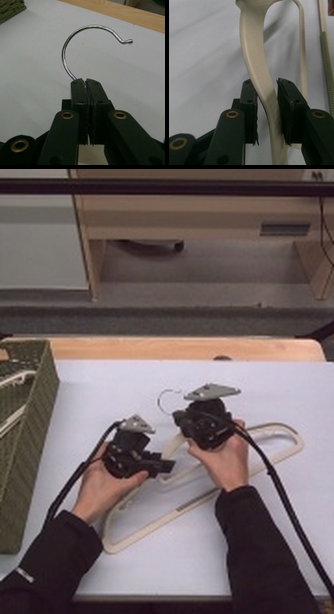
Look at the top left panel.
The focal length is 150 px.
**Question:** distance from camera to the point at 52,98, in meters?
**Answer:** 0.188 m

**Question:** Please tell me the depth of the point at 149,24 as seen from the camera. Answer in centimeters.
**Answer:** 31.3 cm

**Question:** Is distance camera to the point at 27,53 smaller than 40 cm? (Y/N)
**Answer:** Y

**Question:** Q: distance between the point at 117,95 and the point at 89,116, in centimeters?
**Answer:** 11.4 cm

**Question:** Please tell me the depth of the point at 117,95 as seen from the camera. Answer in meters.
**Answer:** 0.190 m

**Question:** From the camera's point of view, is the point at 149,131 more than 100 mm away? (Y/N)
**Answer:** Y

